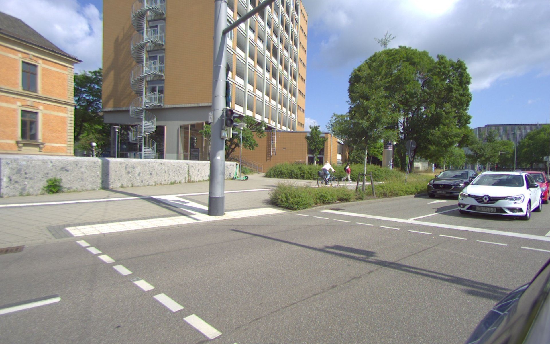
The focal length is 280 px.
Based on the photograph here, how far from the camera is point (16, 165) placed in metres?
10.2

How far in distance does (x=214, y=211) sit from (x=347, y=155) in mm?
41896

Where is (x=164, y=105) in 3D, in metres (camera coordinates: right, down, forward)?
(-13.06, -7.44, 34.68)

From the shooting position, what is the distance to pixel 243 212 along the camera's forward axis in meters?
9.13

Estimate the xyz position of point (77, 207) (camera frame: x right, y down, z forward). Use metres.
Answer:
(-5.96, 1.15, 8.76)

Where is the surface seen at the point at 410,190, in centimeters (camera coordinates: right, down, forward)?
(782, 115, 1595)

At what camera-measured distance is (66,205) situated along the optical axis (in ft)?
28.8

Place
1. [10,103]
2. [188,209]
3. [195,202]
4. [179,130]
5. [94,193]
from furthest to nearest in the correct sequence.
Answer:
[179,130], [10,103], [94,193], [195,202], [188,209]

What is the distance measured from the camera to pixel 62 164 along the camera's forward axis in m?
11.4

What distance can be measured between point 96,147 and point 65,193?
33517 mm

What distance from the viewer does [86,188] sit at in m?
12.3

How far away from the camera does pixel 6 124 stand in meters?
23.7

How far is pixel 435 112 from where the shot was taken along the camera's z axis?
1632 inches

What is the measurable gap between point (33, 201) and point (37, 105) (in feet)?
73.3

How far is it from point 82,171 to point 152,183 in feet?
12.1

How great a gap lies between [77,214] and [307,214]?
22.0 ft

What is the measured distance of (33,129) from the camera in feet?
90.3

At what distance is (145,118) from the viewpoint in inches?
1424

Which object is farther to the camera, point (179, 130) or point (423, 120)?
point (423, 120)

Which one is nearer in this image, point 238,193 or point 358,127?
point 238,193

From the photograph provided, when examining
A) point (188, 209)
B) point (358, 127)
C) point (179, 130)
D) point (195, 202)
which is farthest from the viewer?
point (179, 130)

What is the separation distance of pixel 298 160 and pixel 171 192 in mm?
22671

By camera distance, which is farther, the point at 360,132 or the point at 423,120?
the point at 423,120
